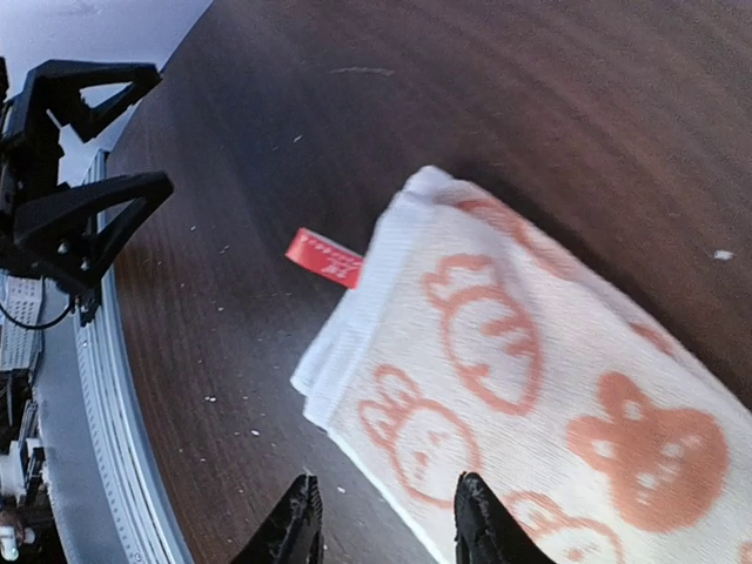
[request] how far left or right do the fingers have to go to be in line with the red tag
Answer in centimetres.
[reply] left by 3 centimeters
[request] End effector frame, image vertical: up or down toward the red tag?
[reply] up
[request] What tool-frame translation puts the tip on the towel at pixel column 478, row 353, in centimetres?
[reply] right by 3 centimeters, up by 1 centimeter, forward by 5 centimeters
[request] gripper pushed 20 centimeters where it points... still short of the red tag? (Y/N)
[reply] N
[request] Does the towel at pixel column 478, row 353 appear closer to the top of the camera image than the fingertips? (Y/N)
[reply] Y
